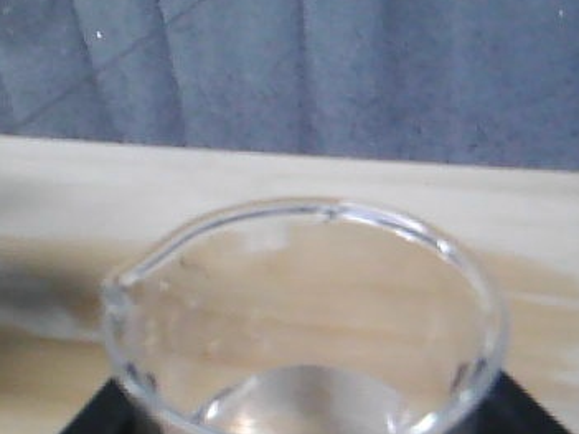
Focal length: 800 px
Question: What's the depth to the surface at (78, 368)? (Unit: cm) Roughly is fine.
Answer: 21 cm.

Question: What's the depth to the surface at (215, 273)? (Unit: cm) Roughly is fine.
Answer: 12 cm.

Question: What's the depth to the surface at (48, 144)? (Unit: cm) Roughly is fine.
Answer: 33 cm.

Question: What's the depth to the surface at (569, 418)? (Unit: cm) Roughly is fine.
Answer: 18 cm.

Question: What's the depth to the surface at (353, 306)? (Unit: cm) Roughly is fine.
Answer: 13 cm.

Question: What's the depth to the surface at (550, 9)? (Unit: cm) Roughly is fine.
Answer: 50 cm.

